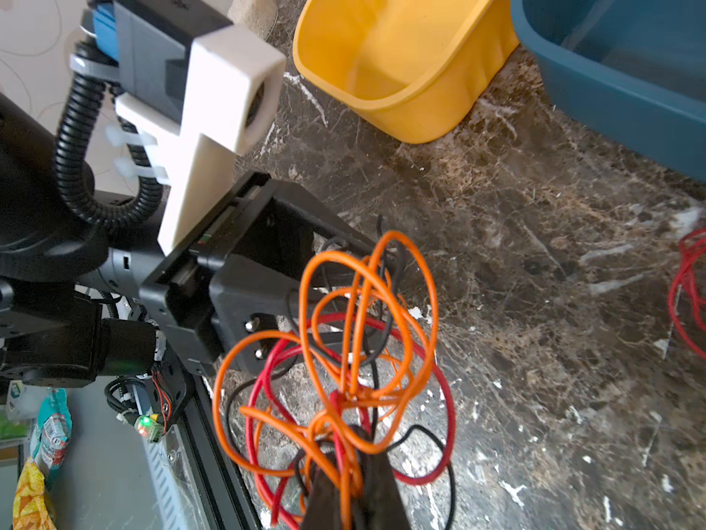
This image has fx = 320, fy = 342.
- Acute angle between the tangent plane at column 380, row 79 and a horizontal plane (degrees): 1 degree
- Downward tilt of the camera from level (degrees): 52 degrees
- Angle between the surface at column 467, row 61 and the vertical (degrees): 12 degrees
